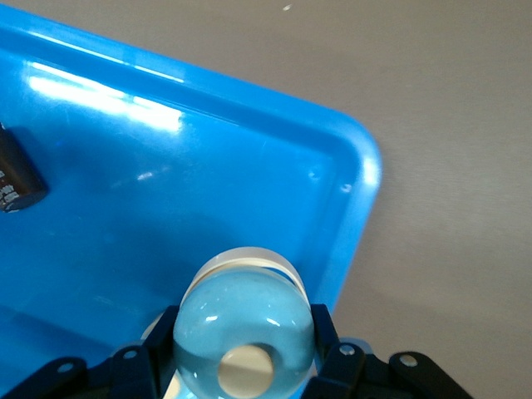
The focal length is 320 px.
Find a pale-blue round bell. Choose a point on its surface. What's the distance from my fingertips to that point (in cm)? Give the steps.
Where the fingertips would meet: pixel (246, 317), depth ≈ 16.4 cm
Pale-blue round bell: pixel (243, 328), depth ≈ 11.3 cm
Forward = object depth - fingertip depth = 11.3 - 16.4 = -5.1 cm
Right of the fingertips ≈ 0.2 cm
Down from the fingertips ≈ -1.5 cm
Distance = √(forward² + right² + down²) = √((-5.1)² + 0.2² + (-1.5)²) = 5.3 cm
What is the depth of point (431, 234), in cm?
22.2
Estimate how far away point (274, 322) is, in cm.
11.5
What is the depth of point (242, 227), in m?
0.23
